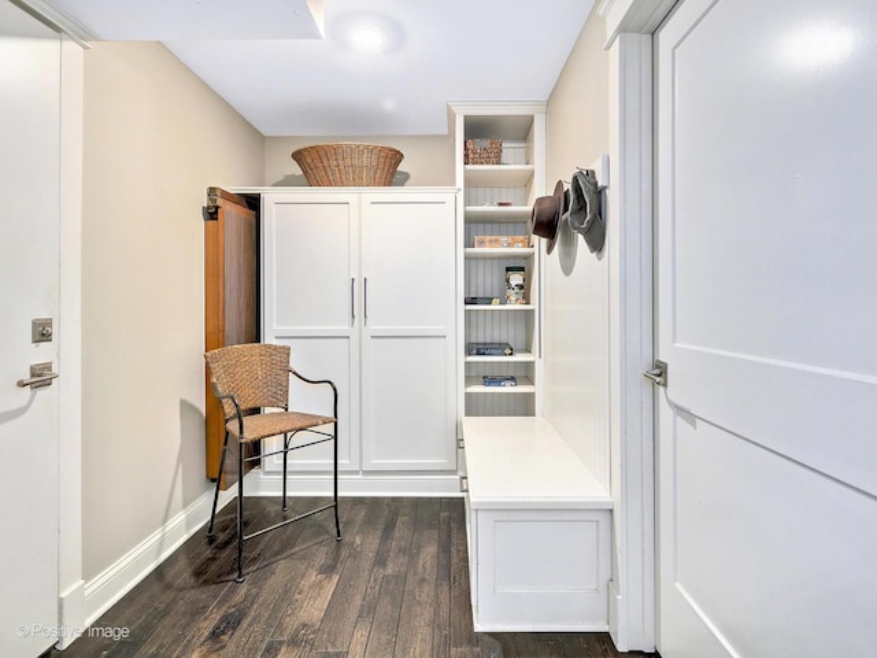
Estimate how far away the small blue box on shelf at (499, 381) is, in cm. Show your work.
Edge pixels: (482, 381), (517, 381)
True size ≈ 23.2 cm
Apparent size = 517 − 482 = 35 px
Focal length ≈ 450 px
Depth = focal length × true size / apparent size = 450 × 23.2 / 35 = 298.3 cm
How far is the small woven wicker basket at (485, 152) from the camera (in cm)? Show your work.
Edge pixels: (463, 152), (502, 152)
True size ≈ 24.8 cm
Apparent size = 502 − 463 = 39 px
Depth = focal length × true size / apparent size = 450 × 24.8 / 39 = 286.2 cm
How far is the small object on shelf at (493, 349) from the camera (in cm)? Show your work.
Edge pixels: (467, 349), (513, 349)
True size ≈ 31.0 cm
Apparent size = 513 − 467 = 46 px
Depth = focal length × true size / apparent size = 450 × 31.0 / 46 = 303.3 cm
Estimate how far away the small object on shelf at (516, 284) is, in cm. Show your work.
Edge pixels: (515, 265), (515, 304)
True size ≈ 25.8 cm
Apparent size = 304 − 265 = 39 px
Depth = focal length × true size / apparent size = 450 × 25.8 / 39 = 297.7 cm
